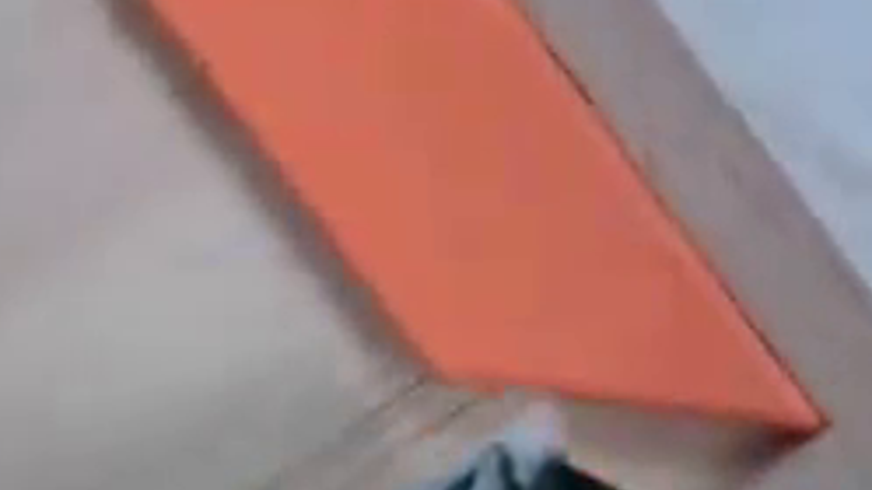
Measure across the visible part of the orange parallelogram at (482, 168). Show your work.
Actual size: about 2.7 cm
Opposite edges: (347, 273), (582, 91)
Apparent size = sqrt((582 - 347)^2 + (273 - 91)^2) = 297 px
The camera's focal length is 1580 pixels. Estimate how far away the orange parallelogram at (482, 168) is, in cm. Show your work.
Distance = focal length * actual size / apparent size = 1580 * 2.7 / 297 = 14.4 cm
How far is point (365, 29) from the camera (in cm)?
14.2
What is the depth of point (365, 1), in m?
0.14
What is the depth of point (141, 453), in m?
0.15
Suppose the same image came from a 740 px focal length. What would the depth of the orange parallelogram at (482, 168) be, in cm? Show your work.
Distance = focal length * actual size / apparent size = 740 * 2.7 / 297 = 6.7 cm
